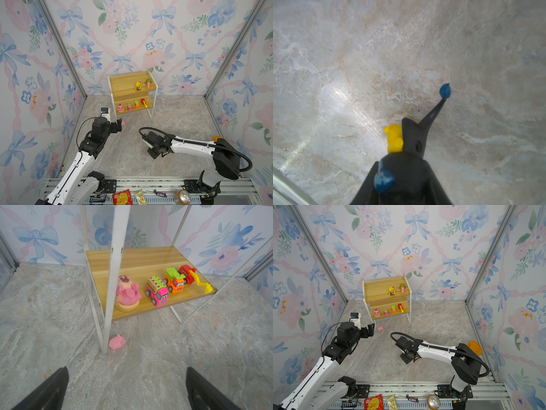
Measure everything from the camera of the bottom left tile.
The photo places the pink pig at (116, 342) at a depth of 32.8 cm.
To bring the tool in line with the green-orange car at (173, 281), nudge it right.
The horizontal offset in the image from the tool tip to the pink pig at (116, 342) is 2.1 cm to the left.
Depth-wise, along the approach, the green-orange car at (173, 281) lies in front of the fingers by 19.0 cm.
